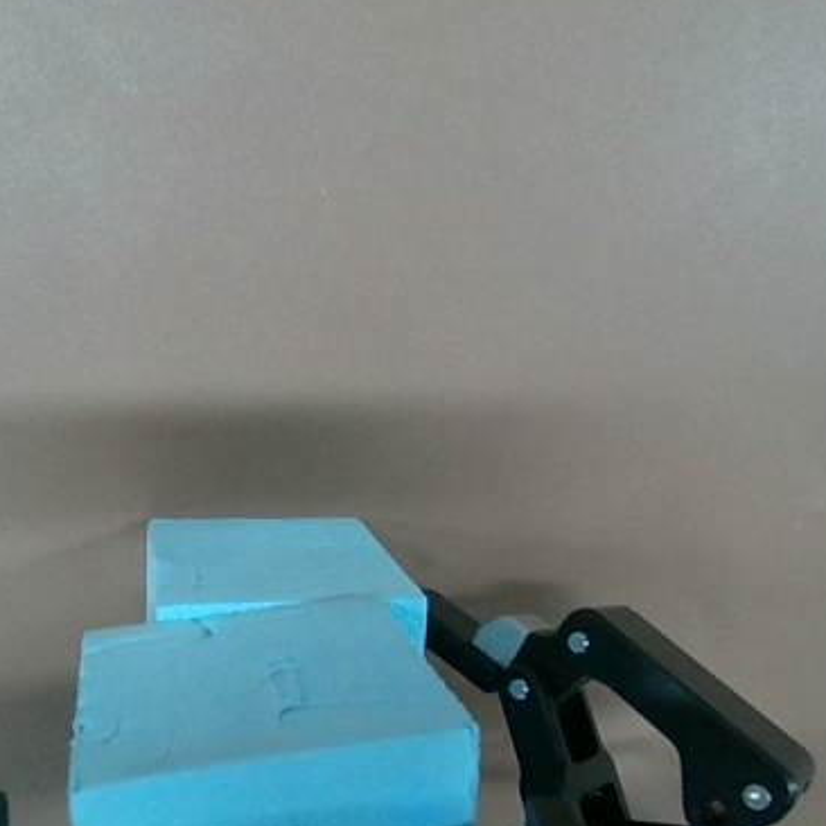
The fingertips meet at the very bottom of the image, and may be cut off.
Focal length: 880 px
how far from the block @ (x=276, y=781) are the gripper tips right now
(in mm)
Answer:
about 40 millimeters
